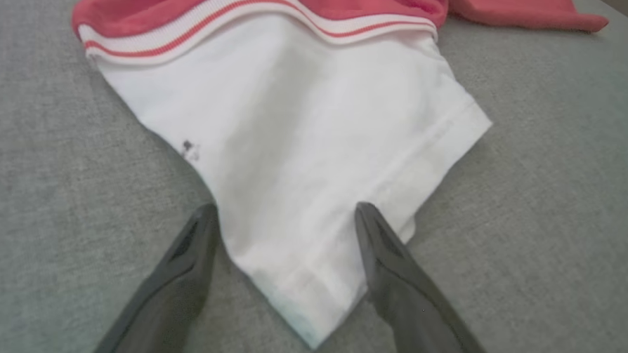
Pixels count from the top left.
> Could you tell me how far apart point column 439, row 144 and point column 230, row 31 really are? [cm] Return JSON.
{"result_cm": 9.0}
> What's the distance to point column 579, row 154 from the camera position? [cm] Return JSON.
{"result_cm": 17.3}
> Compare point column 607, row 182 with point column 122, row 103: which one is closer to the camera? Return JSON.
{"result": "point column 122, row 103"}
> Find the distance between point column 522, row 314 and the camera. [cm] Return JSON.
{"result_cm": 11.5}
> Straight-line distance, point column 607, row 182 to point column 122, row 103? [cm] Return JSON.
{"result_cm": 21.4}
